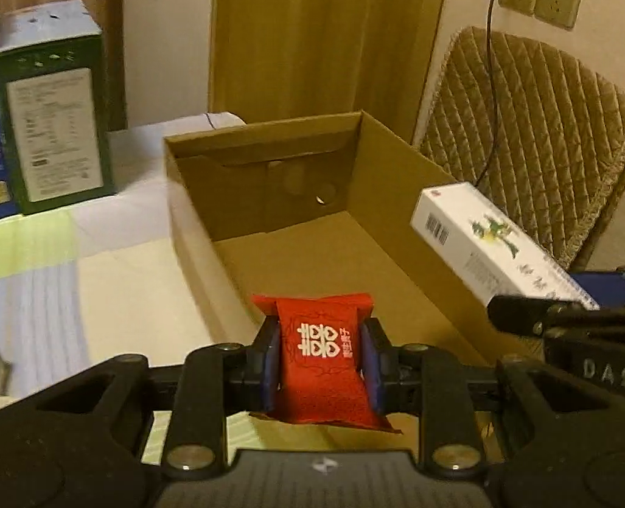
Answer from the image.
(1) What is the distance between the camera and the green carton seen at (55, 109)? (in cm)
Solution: 40.6 cm
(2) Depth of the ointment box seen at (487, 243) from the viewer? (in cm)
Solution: 22.6 cm
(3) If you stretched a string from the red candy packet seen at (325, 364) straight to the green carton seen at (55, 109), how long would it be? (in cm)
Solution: 42.8 cm
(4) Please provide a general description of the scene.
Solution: A black gripper holds a small packet in front of a cardboard box on a cloth-covered surface. A green carton stands to the left, and a white box with a green design is held by another black gripper on the right. A quilted chair back and a wooden panel are visible in the background.
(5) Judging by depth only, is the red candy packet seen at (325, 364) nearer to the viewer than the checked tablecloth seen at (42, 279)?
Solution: Yes
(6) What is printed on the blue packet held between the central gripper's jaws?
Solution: The packet is red, with white Chinese characters.
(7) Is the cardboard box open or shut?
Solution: The cardboard box is open at the top.
